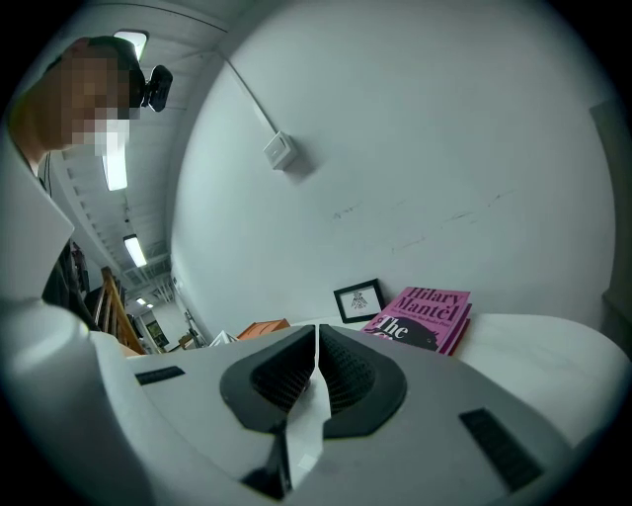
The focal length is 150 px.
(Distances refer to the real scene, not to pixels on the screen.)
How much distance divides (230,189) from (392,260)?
736 mm

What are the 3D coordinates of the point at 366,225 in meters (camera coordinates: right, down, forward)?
(0.137, -0.072, 0.382)

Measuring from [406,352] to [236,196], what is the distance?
29.88 inches

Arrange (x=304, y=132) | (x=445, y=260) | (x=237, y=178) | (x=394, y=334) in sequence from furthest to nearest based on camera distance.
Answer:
(x=237, y=178)
(x=304, y=132)
(x=445, y=260)
(x=394, y=334)

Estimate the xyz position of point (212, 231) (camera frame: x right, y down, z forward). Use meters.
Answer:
(-0.665, -0.137, 0.853)

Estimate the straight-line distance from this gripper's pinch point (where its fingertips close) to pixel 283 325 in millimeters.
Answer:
495

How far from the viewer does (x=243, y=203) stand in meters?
0.606

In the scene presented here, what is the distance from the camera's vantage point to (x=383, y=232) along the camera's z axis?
365mm

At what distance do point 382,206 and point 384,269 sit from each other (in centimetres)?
17.1

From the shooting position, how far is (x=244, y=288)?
0.836 meters

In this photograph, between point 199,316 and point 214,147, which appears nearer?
point 214,147

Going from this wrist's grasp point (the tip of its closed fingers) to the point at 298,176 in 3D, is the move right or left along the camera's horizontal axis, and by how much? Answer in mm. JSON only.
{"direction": "left", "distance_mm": 45}

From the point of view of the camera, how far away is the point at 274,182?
0.489 metres

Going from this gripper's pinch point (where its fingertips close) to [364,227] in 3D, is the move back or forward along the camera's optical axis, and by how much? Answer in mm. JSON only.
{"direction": "forward", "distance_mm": 281}

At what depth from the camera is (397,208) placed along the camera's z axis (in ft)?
1.081

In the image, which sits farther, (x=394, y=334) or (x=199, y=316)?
(x=199, y=316)

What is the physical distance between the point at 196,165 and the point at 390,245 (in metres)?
1.225

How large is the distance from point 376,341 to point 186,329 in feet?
20.059

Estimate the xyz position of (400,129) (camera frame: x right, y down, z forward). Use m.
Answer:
(0.198, -0.287, 0.262)

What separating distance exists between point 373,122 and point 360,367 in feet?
1.490

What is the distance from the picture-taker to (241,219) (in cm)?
64.9

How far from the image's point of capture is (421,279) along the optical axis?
1.136ft

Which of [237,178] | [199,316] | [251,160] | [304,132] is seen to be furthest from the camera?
[199,316]

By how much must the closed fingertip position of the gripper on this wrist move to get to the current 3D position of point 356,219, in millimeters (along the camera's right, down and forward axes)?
(120, -142, 285)

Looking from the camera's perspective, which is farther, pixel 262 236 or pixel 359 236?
pixel 262 236

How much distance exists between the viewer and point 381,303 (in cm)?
39.4

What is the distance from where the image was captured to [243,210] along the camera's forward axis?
61.9 cm
